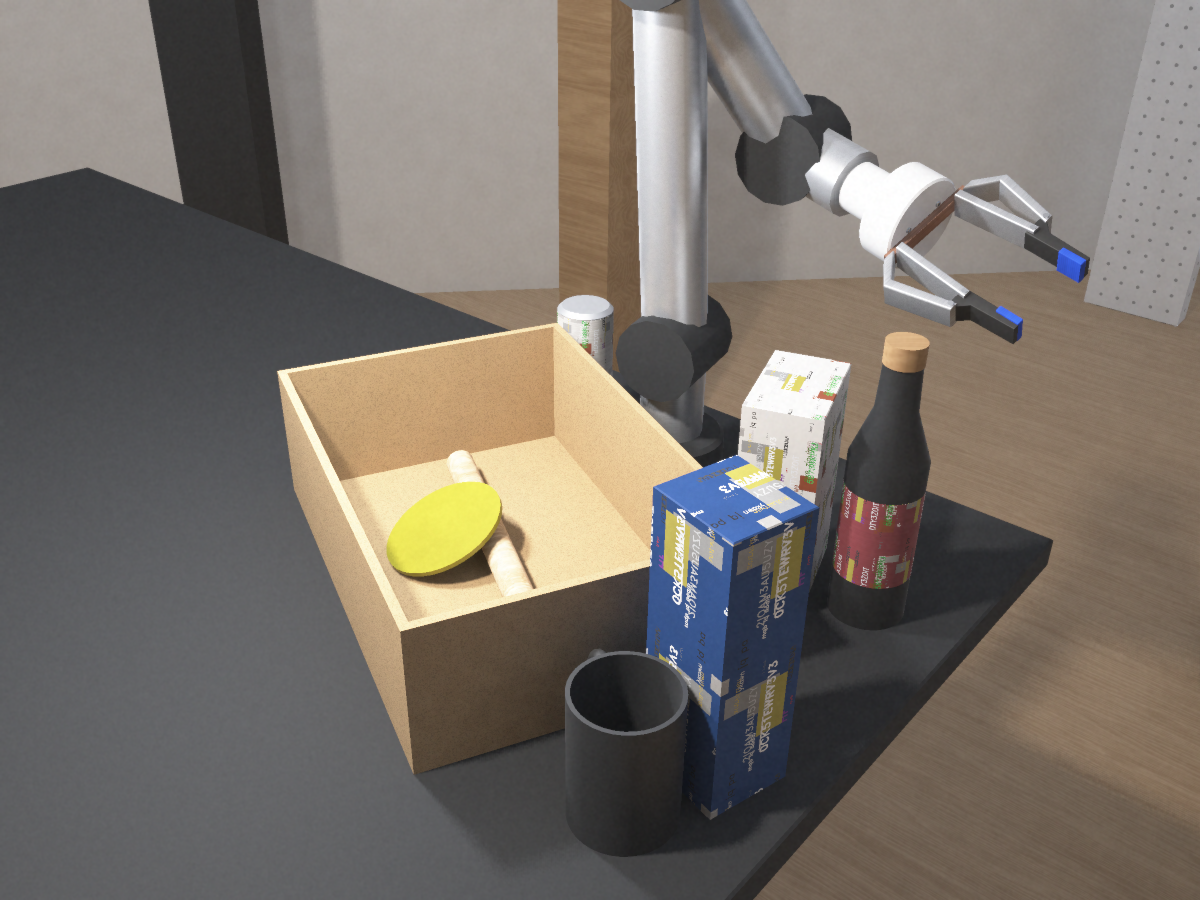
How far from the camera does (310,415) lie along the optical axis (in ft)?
3.375

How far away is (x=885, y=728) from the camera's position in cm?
81.3

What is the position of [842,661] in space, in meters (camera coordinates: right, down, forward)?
(0.180, 0.157, 0.869)

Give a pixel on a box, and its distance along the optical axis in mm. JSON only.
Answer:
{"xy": [731, 620], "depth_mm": 658}

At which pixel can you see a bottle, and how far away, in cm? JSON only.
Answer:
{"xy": [883, 495], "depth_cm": 84.0}

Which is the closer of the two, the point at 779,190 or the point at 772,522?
the point at 772,522

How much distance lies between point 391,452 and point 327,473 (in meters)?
0.220

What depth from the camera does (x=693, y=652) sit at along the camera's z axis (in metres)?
0.695

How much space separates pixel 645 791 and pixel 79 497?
24.89 inches

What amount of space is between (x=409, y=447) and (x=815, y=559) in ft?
1.282

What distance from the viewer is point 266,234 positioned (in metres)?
2.524

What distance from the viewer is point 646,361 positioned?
102.8 cm

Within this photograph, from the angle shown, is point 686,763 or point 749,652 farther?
point 686,763

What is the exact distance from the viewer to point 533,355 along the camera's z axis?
3.593 ft

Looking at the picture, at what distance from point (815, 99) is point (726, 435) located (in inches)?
12.96

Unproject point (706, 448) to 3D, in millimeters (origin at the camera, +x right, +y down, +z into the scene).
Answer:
(97, -1, 1070)

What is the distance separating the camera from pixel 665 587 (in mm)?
700

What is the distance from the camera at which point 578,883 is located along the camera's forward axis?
694 millimetres

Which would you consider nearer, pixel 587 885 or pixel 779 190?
pixel 587 885
